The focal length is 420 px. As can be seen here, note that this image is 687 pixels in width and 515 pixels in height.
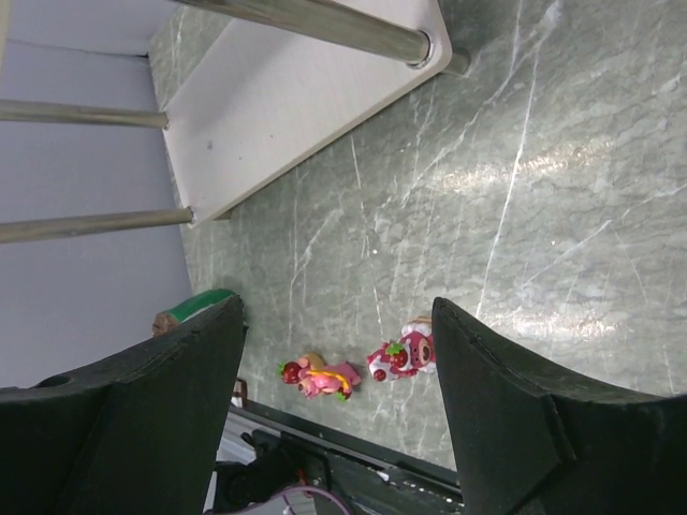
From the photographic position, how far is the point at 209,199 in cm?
62.0

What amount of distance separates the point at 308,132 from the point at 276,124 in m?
0.058

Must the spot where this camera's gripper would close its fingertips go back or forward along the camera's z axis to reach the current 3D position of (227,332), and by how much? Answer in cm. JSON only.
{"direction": "back", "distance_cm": 2.1}

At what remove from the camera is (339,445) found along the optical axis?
0.617 m

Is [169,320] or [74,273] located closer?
[169,320]

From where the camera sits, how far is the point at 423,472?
516mm

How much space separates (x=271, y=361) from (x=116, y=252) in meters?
0.374

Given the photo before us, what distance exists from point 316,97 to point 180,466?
0.400 metres

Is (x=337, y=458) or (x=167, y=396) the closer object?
(x=167, y=396)

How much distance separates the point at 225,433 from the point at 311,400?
0.322 m

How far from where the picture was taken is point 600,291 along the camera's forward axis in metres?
0.340

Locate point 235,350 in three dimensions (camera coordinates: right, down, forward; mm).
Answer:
(-38, 31, 137)

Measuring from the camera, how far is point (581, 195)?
0.338 metres

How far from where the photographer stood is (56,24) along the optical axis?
710 mm

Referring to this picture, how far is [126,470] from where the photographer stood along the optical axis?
7.3 centimetres

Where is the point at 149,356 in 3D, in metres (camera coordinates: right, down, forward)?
(-0.044, 0.022, 0.091)

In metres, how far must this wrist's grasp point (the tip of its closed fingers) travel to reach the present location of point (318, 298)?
0.442

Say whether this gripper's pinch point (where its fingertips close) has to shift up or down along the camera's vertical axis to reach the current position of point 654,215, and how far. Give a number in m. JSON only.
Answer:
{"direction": "up", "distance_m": 0.048}

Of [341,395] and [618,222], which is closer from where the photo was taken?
[618,222]

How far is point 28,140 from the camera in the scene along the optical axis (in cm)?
71.5

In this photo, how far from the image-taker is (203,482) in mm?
109

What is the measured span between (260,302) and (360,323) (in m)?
0.221

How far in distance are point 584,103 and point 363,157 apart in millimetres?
235

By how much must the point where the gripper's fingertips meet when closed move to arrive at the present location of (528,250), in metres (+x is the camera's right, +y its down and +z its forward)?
(0.163, -0.023, 0.225)

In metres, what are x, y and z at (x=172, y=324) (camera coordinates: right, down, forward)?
(-0.286, 0.111, 0.672)

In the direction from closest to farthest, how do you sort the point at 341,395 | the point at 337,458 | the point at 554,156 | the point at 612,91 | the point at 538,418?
1. the point at 538,418
2. the point at 612,91
3. the point at 554,156
4. the point at 341,395
5. the point at 337,458

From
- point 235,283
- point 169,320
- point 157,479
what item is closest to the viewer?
point 157,479
